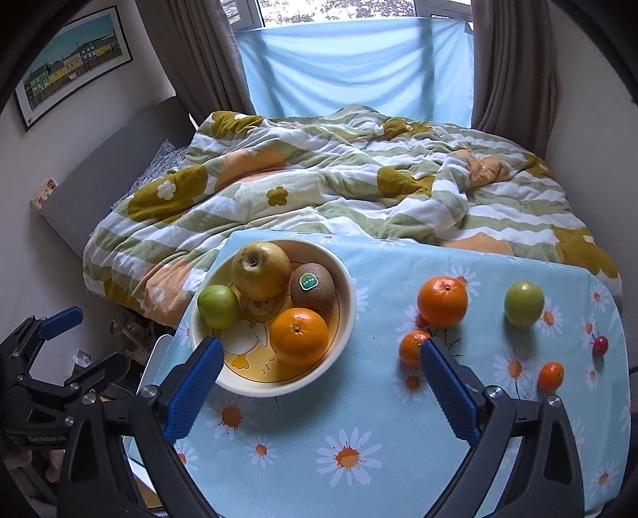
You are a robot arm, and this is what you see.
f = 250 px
Between the table at (359, 458) and the point at (190, 123), the one closer to the camera is the table at (359, 458).
The point at (229, 271) has a depth from the camera of 31.5cm.
Of the point at (513, 195) and the point at (475, 381), the one in front from the camera's view is the point at (475, 381).
Along the camera's viewing axis, the point at (365, 134) is 88.1cm out.
The picture puts the point at (444, 305) at a depth of 22.0cm.
